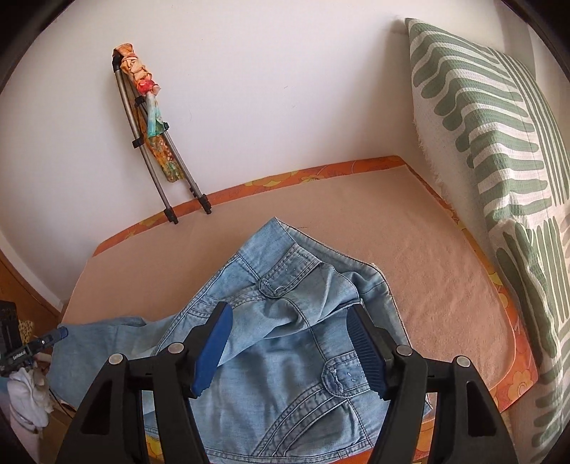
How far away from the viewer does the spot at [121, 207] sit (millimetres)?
601 millimetres from the camera.
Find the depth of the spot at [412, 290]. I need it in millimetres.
It's roughly 288 millimetres from the lens.
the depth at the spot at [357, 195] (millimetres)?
Somewhere near 464 millimetres.
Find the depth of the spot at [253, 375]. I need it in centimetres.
The depth is 24.1 centimetres.
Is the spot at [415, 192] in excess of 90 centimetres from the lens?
no
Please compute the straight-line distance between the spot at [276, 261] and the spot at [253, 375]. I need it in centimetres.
Approximately 16.8 centimetres.
